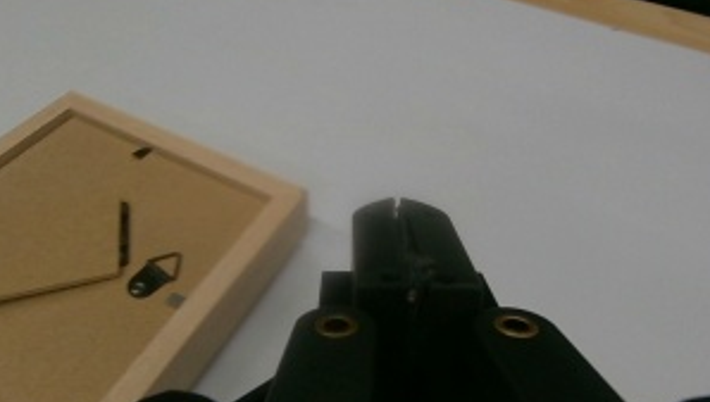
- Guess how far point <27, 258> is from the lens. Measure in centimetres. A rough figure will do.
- 17 centimetres.
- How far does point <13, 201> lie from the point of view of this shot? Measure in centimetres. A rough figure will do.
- 18 centimetres.
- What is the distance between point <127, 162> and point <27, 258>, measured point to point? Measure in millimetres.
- 51 millimetres.
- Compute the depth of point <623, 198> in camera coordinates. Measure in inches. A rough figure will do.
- 9 inches.
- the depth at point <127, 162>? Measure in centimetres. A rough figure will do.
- 20 centimetres.
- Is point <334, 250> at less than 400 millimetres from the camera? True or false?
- True.
